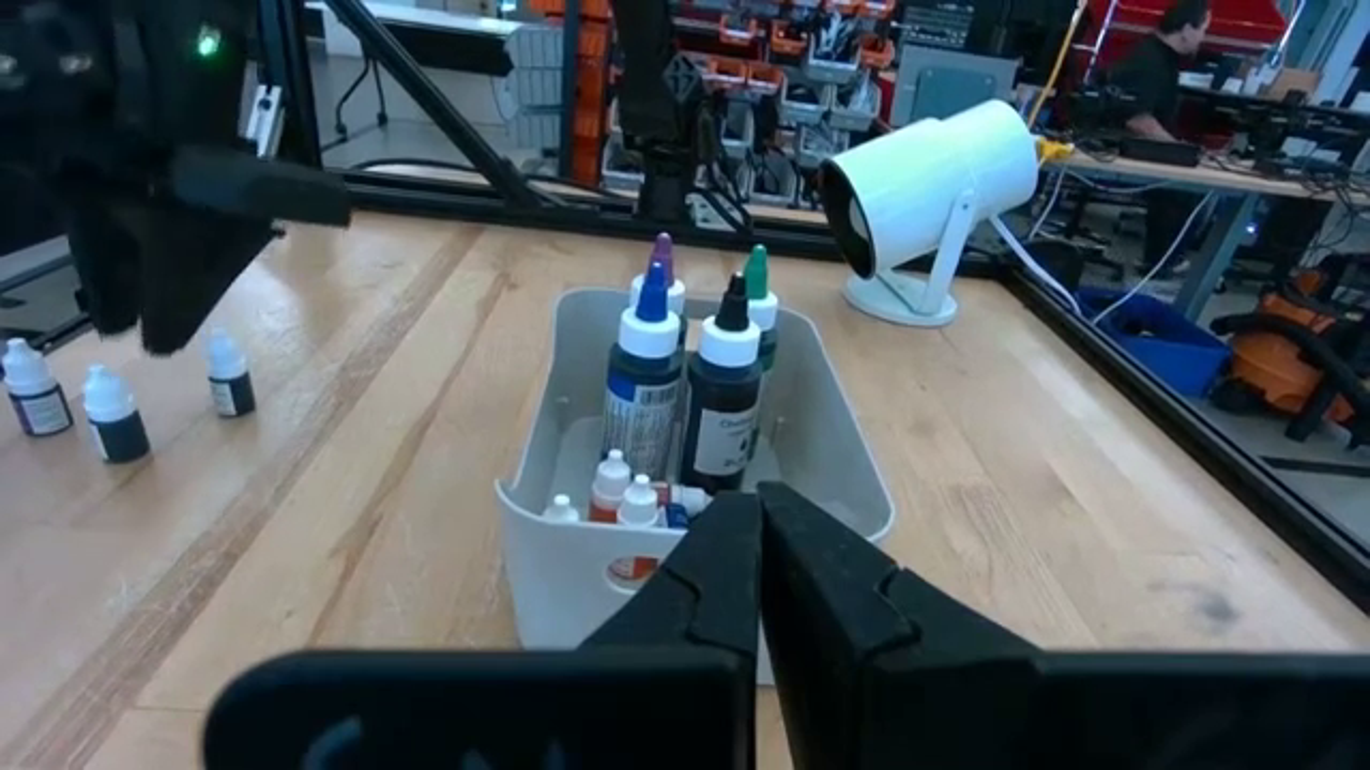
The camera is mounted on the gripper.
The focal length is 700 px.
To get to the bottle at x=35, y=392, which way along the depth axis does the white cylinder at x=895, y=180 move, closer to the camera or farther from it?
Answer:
Closer.
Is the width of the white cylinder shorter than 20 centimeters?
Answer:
Yes.
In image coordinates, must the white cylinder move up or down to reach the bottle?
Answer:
Down.
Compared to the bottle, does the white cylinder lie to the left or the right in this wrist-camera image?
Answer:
Right.
